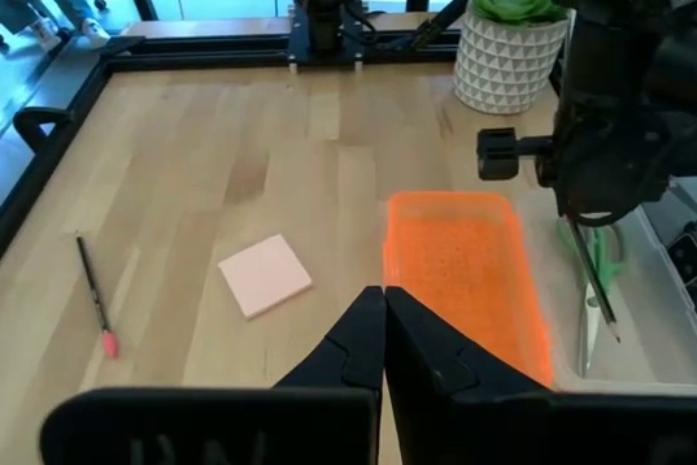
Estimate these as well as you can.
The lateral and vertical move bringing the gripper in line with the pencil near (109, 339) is 23.9 cm to the left and 17.7 cm down.
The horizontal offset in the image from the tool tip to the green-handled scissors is 25.9 cm to the right.
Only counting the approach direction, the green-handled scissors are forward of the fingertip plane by 29.6 cm.
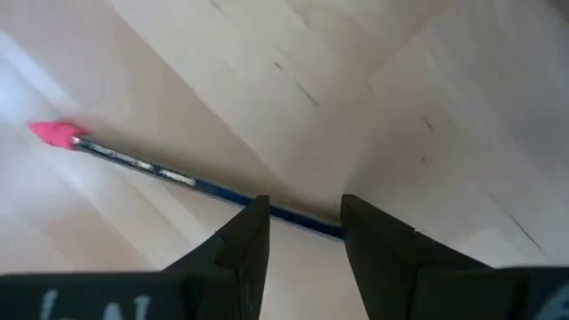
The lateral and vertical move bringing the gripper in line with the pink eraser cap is 11.6 cm to the left and 2.1 cm up.
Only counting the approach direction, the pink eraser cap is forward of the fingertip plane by 3.3 cm.
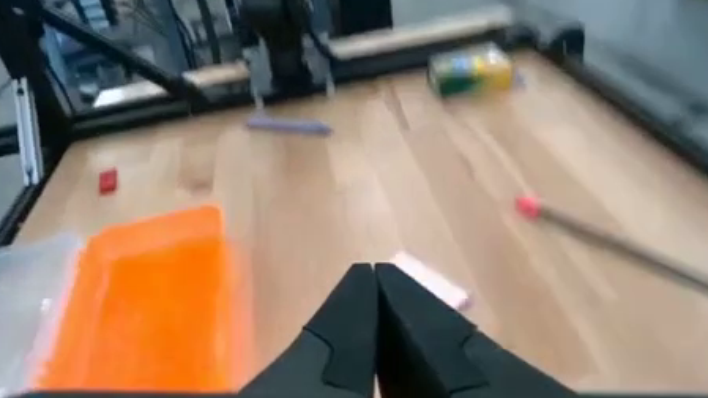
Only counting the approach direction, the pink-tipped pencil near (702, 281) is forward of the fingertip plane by 24.6 cm.
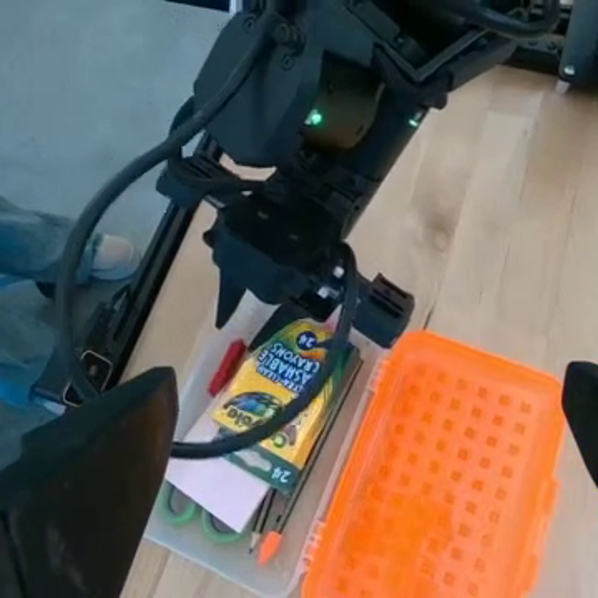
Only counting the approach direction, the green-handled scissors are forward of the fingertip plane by 22.7 cm.
